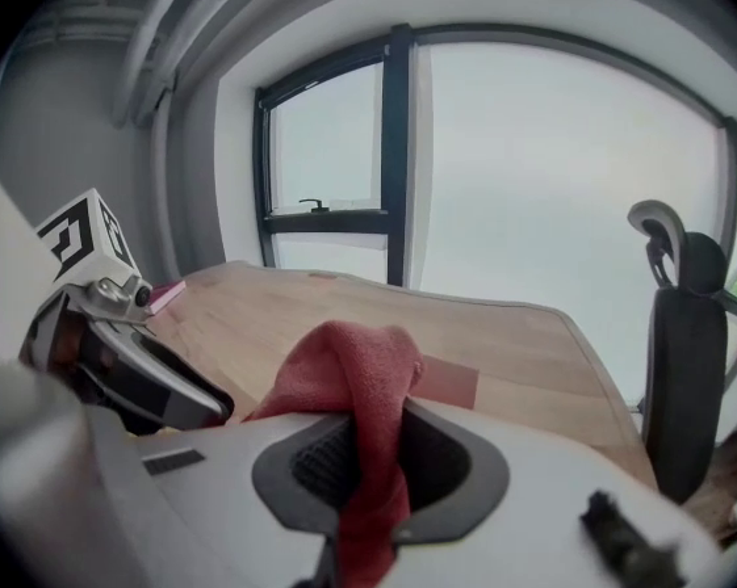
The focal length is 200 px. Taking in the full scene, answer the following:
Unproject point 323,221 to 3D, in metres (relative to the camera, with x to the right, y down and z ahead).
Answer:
(-0.234, -0.378, 0.993)

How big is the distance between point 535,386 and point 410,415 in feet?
0.745

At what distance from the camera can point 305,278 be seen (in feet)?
2.020

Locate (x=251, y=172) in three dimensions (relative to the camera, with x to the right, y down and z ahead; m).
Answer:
(-0.733, -0.753, 1.045)

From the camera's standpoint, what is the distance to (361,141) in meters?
0.811

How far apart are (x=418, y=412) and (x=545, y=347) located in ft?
1.063

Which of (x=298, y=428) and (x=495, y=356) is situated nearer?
(x=298, y=428)

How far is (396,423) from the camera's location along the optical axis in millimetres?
81

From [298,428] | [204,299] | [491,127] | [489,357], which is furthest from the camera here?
[491,127]

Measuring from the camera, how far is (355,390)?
0.275 ft

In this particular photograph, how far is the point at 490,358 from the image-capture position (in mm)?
246

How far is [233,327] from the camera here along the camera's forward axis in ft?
1.147

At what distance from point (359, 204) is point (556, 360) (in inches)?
38.11

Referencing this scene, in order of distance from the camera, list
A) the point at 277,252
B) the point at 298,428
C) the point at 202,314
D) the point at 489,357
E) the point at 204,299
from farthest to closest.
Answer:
the point at 277,252
the point at 204,299
the point at 202,314
the point at 489,357
the point at 298,428

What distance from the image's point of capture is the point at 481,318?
35.5 cm

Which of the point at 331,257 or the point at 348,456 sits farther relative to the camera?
the point at 331,257

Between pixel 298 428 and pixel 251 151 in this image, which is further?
pixel 251 151

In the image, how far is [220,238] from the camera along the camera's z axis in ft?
3.294

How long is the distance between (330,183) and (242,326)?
2.945 feet

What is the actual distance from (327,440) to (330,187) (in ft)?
3.691

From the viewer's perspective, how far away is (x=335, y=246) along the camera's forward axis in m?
1.054

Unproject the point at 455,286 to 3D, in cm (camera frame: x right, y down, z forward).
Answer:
(39.6, -3.5, 85.7)

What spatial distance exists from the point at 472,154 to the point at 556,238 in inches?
18.48
